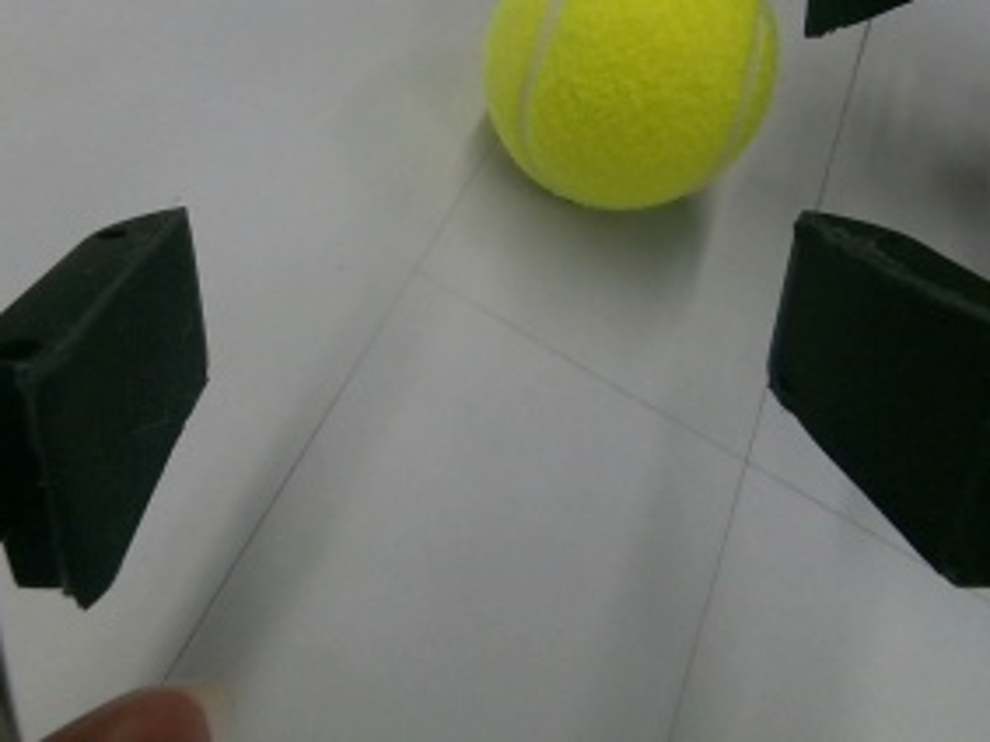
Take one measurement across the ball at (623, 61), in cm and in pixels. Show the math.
Actual size ≈ 6.4 cm
Edge pixels: (484, 61), (774, 61)
Size in pixels = 774 − 484 = 290 px
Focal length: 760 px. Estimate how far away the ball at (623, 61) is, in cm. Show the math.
Depth = focal length × actual size ÷ size in pixels = 760 × 6.4 ÷ 290 = 16.8 cm
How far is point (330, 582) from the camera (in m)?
0.15
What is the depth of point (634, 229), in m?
0.21
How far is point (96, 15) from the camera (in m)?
0.19
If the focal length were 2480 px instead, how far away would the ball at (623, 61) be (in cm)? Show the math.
Depth = focal length × actual size ÷ size in pixels = 2480 × 6.4 ÷ 290 = 54.7 cm
